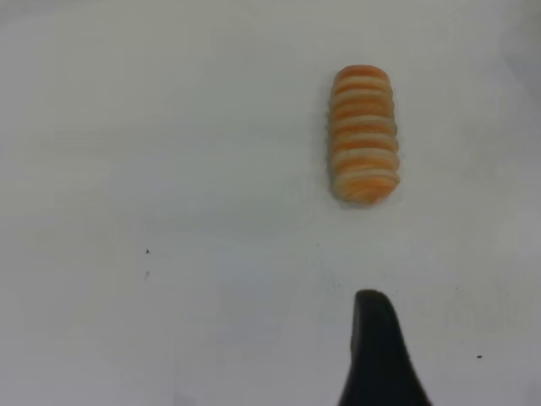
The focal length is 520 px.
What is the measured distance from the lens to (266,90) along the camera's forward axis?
545 millimetres

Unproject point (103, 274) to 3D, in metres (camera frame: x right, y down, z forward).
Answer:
(-0.152, 0.058, 0.459)

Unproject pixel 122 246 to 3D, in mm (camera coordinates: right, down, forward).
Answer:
(-138, 34, 470)

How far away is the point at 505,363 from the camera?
1.423 ft

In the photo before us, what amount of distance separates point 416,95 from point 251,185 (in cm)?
20.2

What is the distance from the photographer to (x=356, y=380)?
3.45 inches

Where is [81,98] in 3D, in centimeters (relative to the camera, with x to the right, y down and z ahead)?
(-19.9, -11.4, 53.6)

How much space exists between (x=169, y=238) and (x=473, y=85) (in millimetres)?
354

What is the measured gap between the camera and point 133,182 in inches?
19.58

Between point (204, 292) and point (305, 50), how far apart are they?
0.288m

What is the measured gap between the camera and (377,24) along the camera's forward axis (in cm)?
58.5

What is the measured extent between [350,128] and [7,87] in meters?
0.355

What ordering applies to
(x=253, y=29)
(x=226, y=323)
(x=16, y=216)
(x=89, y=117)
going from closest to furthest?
(x=226, y=323) < (x=16, y=216) < (x=89, y=117) < (x=253, y=29)

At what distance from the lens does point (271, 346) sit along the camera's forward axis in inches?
17.15

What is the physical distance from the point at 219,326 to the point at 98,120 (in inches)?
9.65

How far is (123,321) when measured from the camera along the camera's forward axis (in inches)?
17.41

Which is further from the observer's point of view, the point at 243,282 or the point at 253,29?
the point at 253,29

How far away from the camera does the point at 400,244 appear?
18.75 inches

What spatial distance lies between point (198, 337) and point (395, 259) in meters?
0.187

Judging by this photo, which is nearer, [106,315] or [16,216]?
[106,315]

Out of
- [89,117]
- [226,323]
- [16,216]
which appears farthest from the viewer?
[89,117]

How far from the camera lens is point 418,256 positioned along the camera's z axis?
0.471 m

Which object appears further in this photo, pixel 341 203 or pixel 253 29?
pixel 253 29
